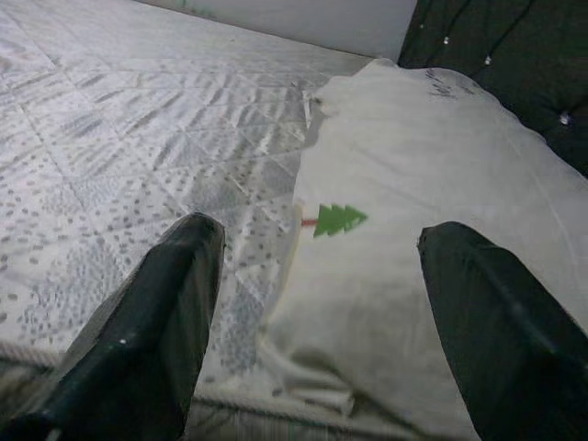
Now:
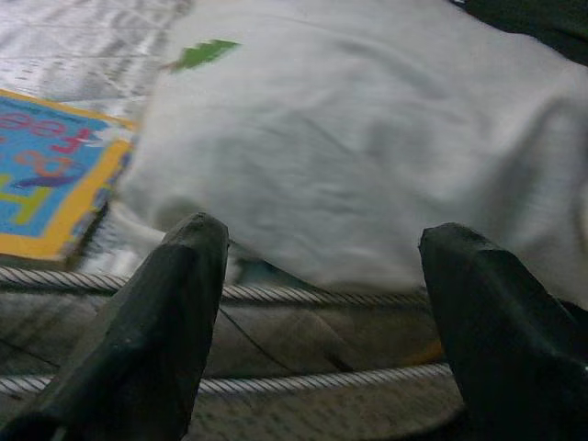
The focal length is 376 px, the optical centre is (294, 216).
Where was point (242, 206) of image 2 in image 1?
[364, 360]
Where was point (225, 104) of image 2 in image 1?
[357, 276]
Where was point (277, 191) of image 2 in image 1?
[395, 354]
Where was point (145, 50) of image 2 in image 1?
[265, 149]
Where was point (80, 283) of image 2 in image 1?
[233, 401]
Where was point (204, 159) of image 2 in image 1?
[338, 319]
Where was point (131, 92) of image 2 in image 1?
[256, 197]
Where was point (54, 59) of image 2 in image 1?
[200, 166]
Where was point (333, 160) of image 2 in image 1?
hidden
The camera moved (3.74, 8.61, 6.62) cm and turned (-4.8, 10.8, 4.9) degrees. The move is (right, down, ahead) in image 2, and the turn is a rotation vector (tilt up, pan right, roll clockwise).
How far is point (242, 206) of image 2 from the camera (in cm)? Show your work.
Same point in image 1: (364, 360)
Lens distortion: small
With the camera's turn undone = (364, 360) rotated by (4.8, -10.8, -4.9) degrees = (302, 319)
Disparity in y = 319 − 206 = 113 px
Pixels from centre = 319 − 216 = 103 px
Depth = (focal length × move down − pixels from centre × move ahead) / disparity = (376 × 8.61 − 103 × 6.62) / 113 = (3237.36 − 681.86) / 113 = 2555.5 / 113 = 22.6 cm
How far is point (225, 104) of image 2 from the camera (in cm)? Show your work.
Same point in image 1: (357, 276)
Lens distortion: small
With the camera's turn undone = (357, 276) rotated by (4.8, -10.8, -4.9) degrees = (289, 241)
Disparity in y = 241 − 104 = 137 px
Pixels from centre = 241 − 216 = 25 px
Depth = (focal length × move down − pixels from centre × move ahead) / disparity = (376 × 8.61 − 25 × 6.62) / 137 = (3237.36 − 165.5) / 137 = 3071.86 / 137 = 22.4 cm
